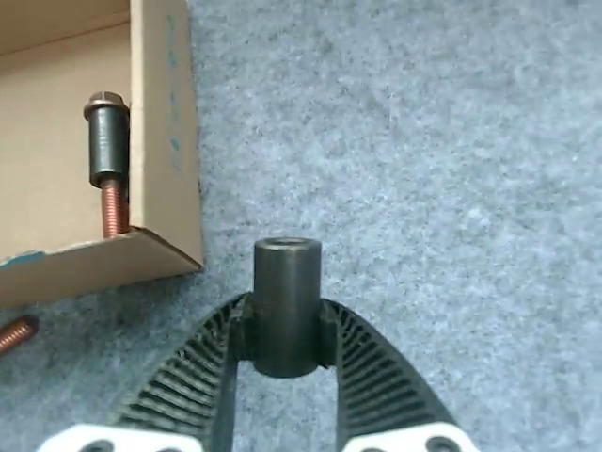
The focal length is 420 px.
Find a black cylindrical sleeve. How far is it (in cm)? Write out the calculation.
Pixel: (287, 305)
Endpoints: (251, 307), (320, 308)
Apparent size = √((320 - 251)² + (308 - 307)²) = 69 px
Real size ≈ 1.8 cm
Distance from the camera = focal length × real size / apparent size = 420 × 1.8 / 69 = 11.0 cm
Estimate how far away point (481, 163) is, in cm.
17.5
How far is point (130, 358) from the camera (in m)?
0.171
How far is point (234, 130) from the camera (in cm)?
20.1
